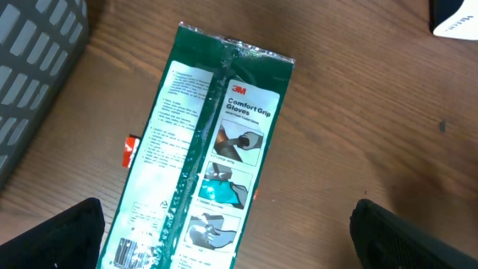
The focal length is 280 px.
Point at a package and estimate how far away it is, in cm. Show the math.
Position in the image: (181, 217)
Edge pixels: (140, 144), (257, 184)
Span in pixels = sqrt((257 - 140)**2 + (184 - 144)**2) = 124 px
Physical span ~ 13.3 cm
Distance = focal length * physical span / span in pixels = 280 * 13.3 / 124 = 30.0 cm
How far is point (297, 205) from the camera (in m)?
0.324
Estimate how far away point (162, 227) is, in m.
0.284
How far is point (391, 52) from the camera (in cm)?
36.4
